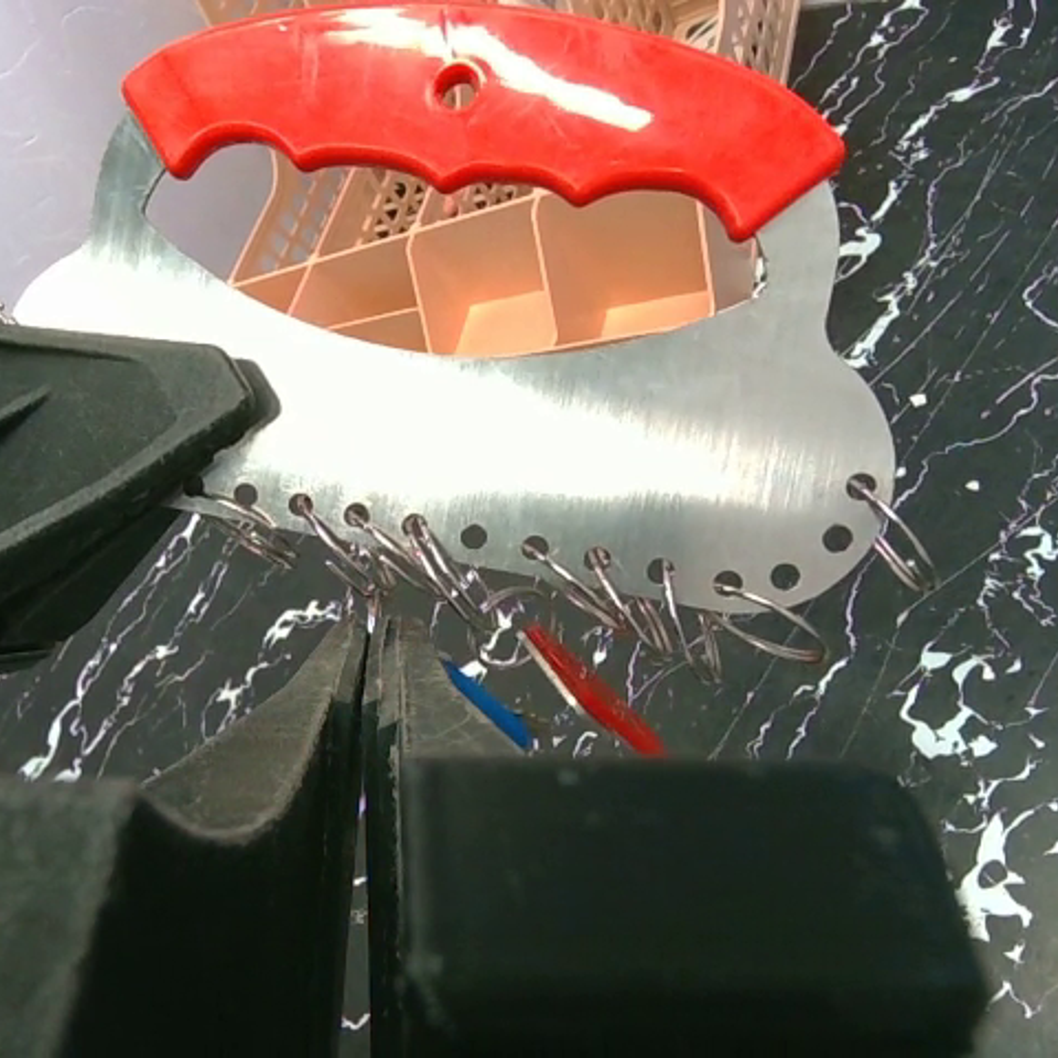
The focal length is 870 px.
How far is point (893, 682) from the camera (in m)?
0.314
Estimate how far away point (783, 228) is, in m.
0.138
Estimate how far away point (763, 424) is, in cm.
15.0
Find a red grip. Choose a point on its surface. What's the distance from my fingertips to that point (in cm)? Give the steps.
Where the fingertips would meet: pixel (370, 635), depth: about 14.9 cm
Red grip: pixel (589, 109), depth: about 13.5 cm
Forward = object depth - fingertip depth = 13.5 - 14.9 = -1.4 cm
Right of the fingertips: about 3.5 cm
Down from the fingertips: about -8.4 cm
Distance = sqrt(forward^2 + right^2 + down^2) = sqrt((-1.4)^2 + 3.5^2 + (-8.4)^2) = 9.2 cm
